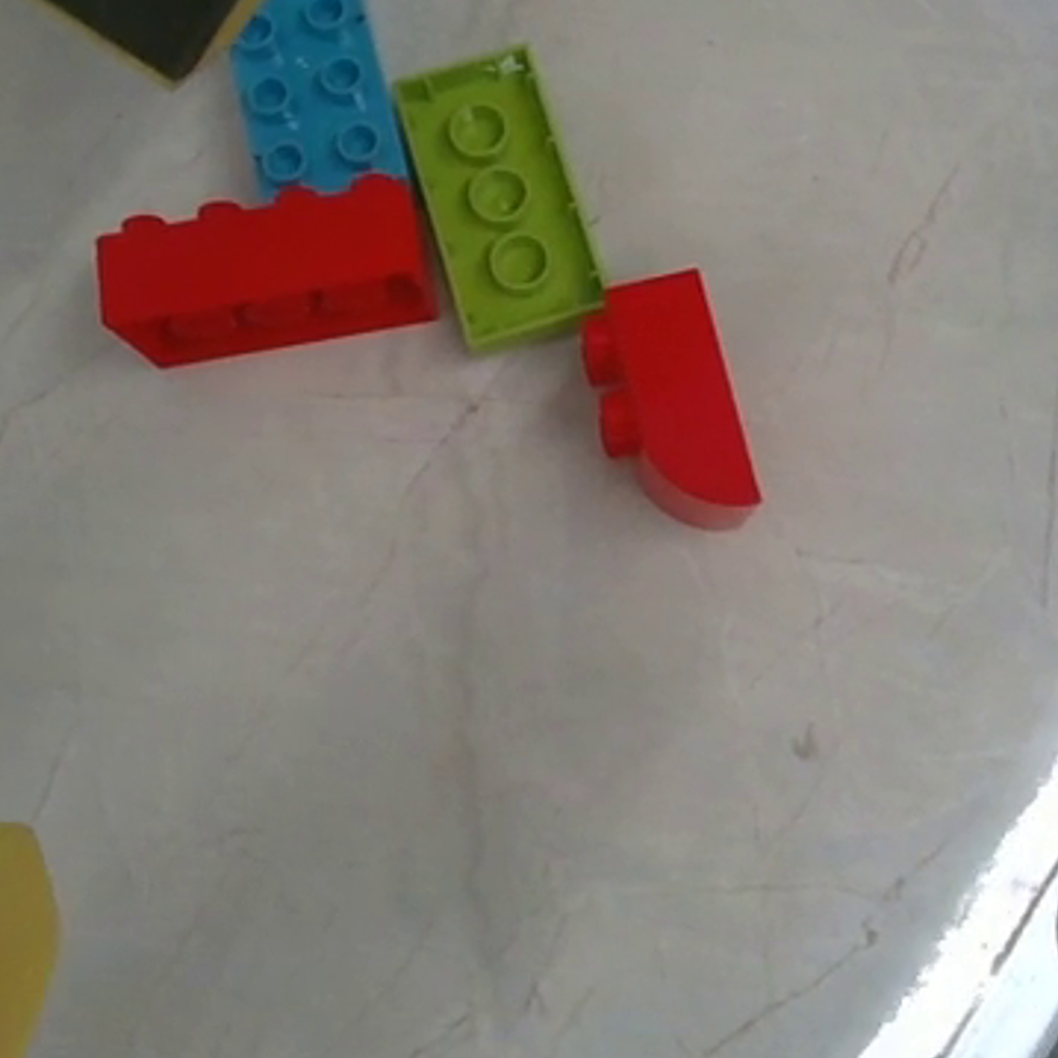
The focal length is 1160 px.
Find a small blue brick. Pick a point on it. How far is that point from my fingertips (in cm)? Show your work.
Where the fingertips would meet: at (556, 886), depth ≈ 9.3 cm
Small blue brick: at (305, 60), depth ≈ 24.9 cm
Ahead = object depth - fingertip depth = 24.9 - 9.3 = 15.6 cm
Right of the fingertips ≈ -5.3 cm
Down from the fingertips ≈ -11.9 cm
Total distance = sqrt(ahead^2 + right^2 + down^2) = sqrt(15.6^2 + (-5.3)^2 + (-11.9)^2) = 20.3 cm
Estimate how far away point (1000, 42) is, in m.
0.265
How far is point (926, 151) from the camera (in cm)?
25.9
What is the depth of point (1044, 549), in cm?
23.9
